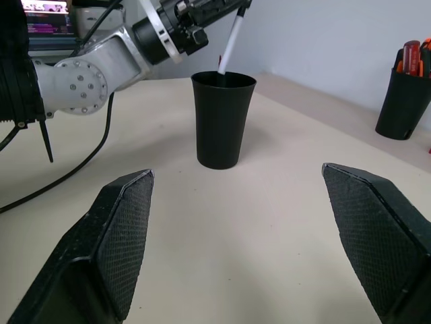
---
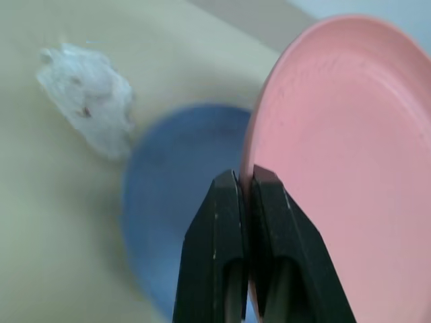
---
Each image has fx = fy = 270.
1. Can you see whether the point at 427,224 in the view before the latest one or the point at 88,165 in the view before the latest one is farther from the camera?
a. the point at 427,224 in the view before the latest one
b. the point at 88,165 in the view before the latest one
b. the point at 88,165 in the view before the latest one
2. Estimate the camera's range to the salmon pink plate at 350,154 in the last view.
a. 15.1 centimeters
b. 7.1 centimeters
a. 15.1 centimeters
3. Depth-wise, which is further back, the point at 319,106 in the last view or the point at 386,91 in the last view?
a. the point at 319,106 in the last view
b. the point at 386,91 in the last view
b. the point at 386,91 in the last view
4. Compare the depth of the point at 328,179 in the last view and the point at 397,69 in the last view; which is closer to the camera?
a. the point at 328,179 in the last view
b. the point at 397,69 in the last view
a. the point at 328,179 in the last view
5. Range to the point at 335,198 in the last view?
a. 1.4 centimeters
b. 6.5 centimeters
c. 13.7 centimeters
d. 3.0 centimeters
c. 13.7 centimeters
